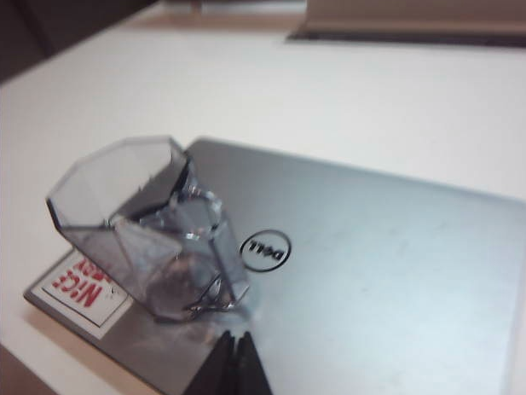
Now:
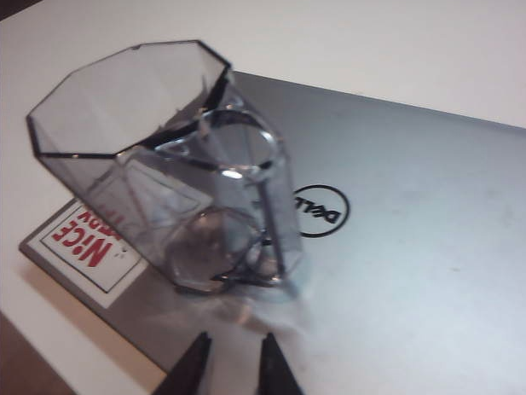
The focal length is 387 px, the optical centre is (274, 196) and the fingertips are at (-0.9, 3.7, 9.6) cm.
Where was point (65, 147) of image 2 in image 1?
[73, 220]
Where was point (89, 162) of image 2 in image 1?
[92, 231]
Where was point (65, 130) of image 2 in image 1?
[73, 206]
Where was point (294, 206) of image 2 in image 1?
[248, 249]
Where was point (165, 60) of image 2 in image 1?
[146, 152]
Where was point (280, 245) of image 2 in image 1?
[229, 280]
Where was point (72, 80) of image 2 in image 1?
[79, 174]
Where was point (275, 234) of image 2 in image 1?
[224, 272]
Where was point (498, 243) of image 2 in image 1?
[394, 269]
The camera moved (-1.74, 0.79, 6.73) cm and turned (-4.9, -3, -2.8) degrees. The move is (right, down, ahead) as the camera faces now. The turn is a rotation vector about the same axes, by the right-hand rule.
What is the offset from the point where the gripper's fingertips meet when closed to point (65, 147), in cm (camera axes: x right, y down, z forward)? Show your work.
Same point in image 1: (73, 220)
Lens distortion: small
With the camera's turn undone = (73, 220) rotated by (4.9, 3, 2.8) degrees = (98, 178)
Parallax in x = 98 - 65 = 33 px
Pixels from centre = 98 - 274 = -176 px
Depth = (focal length × move right - pixels from centre × move ahead) / parallax = (387 × (-1.74) - (-176) × 6.73) / 33 = (-673.38 - (-1184.48)) / 33 = 511.1 / 33 = 15.5 cm
Right of the camera = (x - centre x) × depth / focal length = (65 - 274) × 15.5 / 387 = -8.4 cm
Down from the camera = (y - centre y) × depth / focal length = (147 - 196) × 15.5 / 387 = -2.0 cm
From the fingertips = (right, down, depth) - fingertips = (-8.4, -2.0, 15.5) - (-0.9, 3.7, 9.6) = (-7.5, -5.7, 5.9) cm
Would closing now pinch that exact spot? no
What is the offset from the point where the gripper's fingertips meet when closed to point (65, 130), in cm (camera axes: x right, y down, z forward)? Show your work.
Same point in image 1: (73, 206)
Lens distortion: small
With the camera's turn undone = (73, 206) rotated by (4.9, 3, 2.8) degrees = (98, 164)
Parallax in y = 164 - 130 = 34 px
Pixels from centre = 164 - 196 = -32 px
Depth = (focal length × move down - pixels from centre × move ahead) / parallax = (387 × 0.79 - (-32) × 6.73) / 34 = (305.73 - (-215.36)) / 34 = 521.09 / 34 = 15.3 cm
Right of the camera = (x - centre x) × depth / focal length = (65 - 274) × 15.3 / 387 = -8.3 cm
Down from the camera = (y - centre y) × depth / focal length = (130 - 196) × 15.3 / 387 = -2.6 cm
From the fingertips = (right, down, depth) - fingertips = (-8.3, -2.6, 15.3) - (-0.9, 3.7, 9.6) = (-7.4, -6.3, 5.7) cm
Would closing now pinch that exact spot? no
